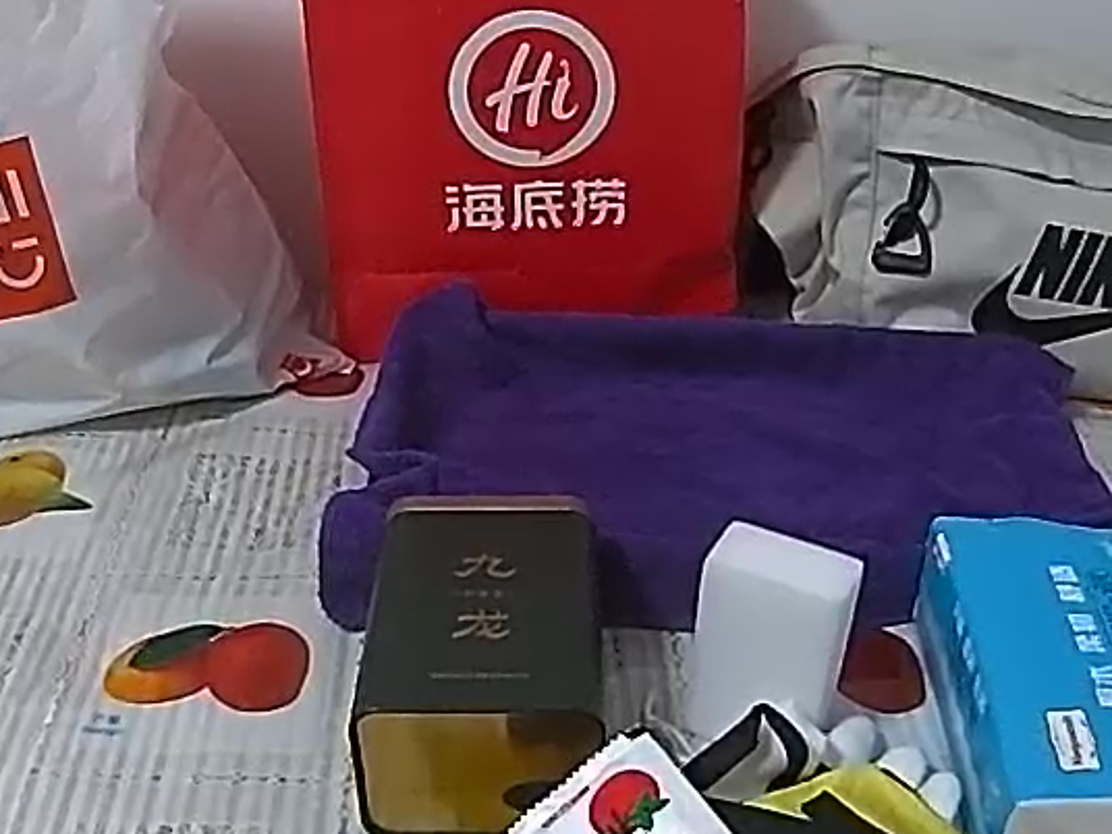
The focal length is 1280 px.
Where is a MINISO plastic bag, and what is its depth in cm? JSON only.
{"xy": [5, 154], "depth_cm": 53.3}
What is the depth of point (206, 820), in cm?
43.6
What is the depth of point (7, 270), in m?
0.569
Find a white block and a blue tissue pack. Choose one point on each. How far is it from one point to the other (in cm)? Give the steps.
White block: at (776, 600), depth ≈ 41.7 cm
Blue tissue pack: at (1073, 704), depth ≈ 38.8 cm
Gap in the image plane ≈ 10.3 cm
Depth gap = 41.7 − 38.8 = 2.9 cm
Total distance = √(gap in the image plane² + depth gap²) = √(10.3² + 2.9²) = 10.7 cm
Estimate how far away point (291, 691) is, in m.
0.490
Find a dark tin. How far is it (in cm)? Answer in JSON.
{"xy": [482, 662], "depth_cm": 40.8}
